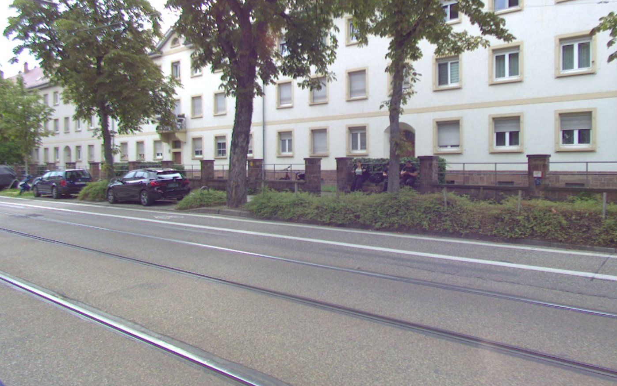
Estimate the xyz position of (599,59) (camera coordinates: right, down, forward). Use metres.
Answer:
(11.43, -5.05, 16.27)

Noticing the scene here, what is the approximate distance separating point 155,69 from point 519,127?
17503 millimetres

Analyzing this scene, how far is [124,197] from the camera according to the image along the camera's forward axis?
18779 millimetres

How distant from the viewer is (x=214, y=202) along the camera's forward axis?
16326 mm

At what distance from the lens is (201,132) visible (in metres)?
33.0

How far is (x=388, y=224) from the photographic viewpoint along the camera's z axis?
1037 centimetres

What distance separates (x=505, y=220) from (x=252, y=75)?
30.8ft

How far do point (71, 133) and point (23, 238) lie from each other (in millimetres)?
42174

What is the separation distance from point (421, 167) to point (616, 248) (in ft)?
30.5

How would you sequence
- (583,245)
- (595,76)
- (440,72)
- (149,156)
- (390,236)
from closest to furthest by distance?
(583,245) → (390,236) → (595,76) → (440,72) → (149,156)

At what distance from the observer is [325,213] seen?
38.9 ft

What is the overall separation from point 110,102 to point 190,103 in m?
12.0

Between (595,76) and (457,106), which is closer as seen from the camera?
(595,76)

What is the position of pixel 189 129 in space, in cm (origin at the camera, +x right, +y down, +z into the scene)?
(-890, -469, 3388)

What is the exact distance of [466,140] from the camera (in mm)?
19989

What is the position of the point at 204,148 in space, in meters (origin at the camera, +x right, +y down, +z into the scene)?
(-7.57, -3.23, 32.90)

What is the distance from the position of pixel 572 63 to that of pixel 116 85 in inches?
764

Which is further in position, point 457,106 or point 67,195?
point 67,195

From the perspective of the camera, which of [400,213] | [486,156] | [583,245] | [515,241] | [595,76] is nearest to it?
[583,245]

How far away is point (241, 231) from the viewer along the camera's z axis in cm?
1020

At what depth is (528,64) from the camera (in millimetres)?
18013

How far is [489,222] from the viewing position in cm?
913

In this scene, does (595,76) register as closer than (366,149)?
Yes
